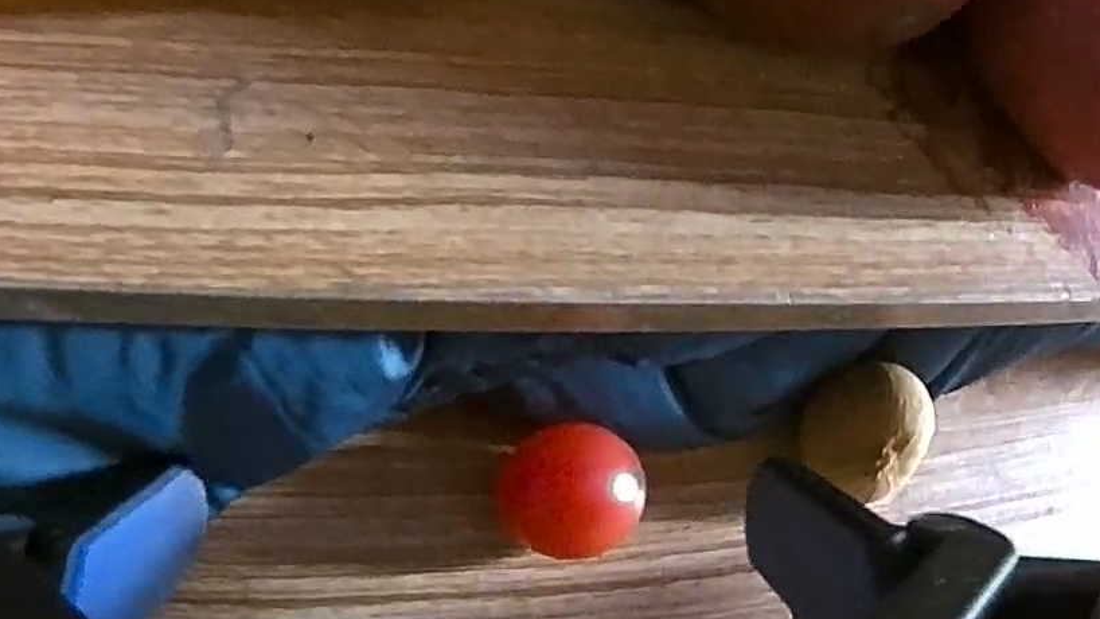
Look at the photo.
### Using pixel coordinates with the origin at the top-left corner, does the small brown fruit at x=868, y=429 have a smaller x value than the cherry tomato at x=572, y=490?
No

### Suppose wrapping paper unrolled sideways across the frame reached the small brown fruit at x=868, y=429 first and the cherry tomato at x=572, y=490 second. Which edge, left or right, did it start at?
Right

